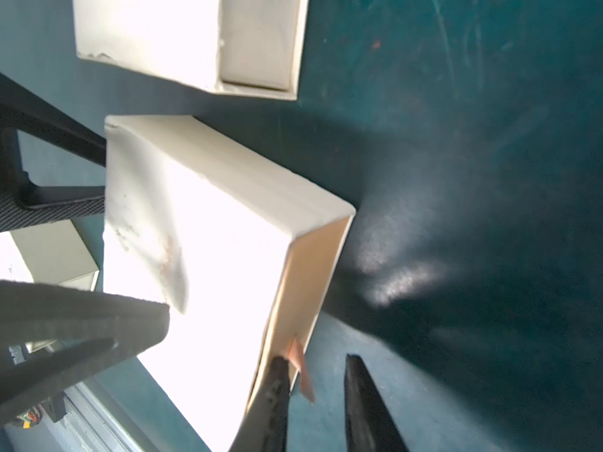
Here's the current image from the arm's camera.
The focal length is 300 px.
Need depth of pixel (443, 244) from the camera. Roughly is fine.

It's roughly 0.09 metres from the lens.

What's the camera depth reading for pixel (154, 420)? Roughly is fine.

Looks like 0.23 metres.

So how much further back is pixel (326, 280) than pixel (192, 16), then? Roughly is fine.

Estimated 0.03 metres.

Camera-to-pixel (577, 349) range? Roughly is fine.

Looks like 0.08 metres.

